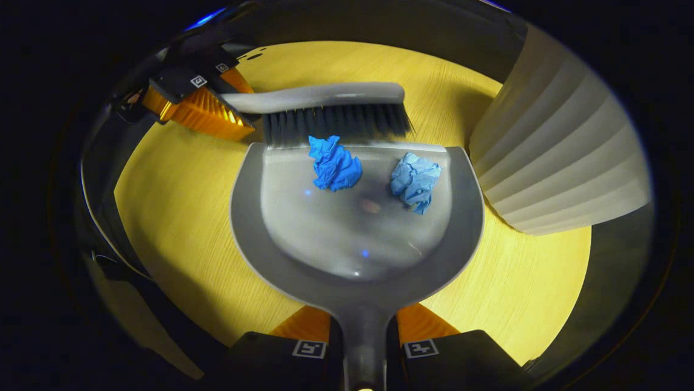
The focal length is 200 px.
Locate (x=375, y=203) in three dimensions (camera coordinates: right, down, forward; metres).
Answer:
(0.025, 0.008, 0.170)

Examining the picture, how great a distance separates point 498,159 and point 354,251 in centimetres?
16.4

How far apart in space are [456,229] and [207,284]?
0.894 ft

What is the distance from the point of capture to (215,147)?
0.765 feet

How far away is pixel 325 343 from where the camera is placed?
62mm

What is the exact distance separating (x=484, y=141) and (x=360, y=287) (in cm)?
19.9

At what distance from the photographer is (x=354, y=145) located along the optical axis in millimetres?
180

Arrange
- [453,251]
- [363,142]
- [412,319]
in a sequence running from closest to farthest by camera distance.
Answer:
[412,319]
[453,251]
[363,142]

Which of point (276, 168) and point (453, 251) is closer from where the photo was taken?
point (453, 251)

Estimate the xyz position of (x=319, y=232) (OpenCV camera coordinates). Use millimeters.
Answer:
(-24, 36, 162)

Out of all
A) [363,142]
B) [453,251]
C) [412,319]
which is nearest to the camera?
[412,319]

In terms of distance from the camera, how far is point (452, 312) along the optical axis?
0.139 m

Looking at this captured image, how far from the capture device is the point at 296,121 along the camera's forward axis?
0.550 ft

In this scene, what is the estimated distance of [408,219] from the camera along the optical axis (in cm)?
16.3

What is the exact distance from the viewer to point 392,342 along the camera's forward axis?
0.065 metres

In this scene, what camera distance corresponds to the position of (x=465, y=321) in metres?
0.132

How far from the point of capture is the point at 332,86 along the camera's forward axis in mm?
142

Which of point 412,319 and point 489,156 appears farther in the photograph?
point 489,156

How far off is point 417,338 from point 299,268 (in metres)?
0.109

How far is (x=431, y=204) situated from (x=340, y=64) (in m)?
0.361

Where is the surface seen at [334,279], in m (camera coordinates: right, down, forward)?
(-0.011, 0.076, 0.141)

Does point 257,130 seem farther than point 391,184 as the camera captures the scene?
Yes

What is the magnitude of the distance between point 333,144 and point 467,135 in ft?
0.637
